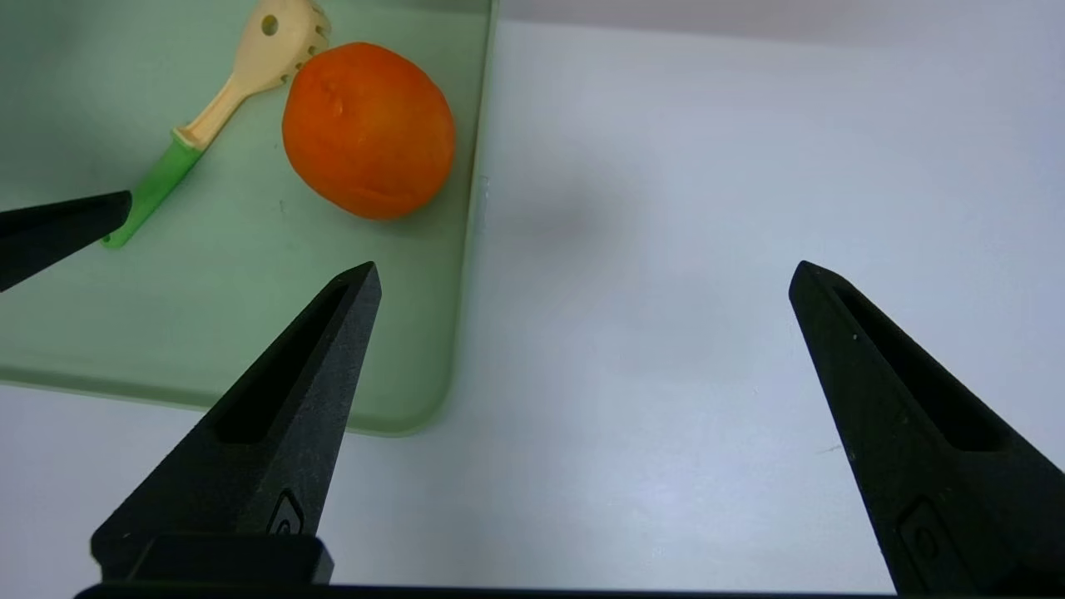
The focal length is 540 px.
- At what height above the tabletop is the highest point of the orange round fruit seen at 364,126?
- about 3.0 inches
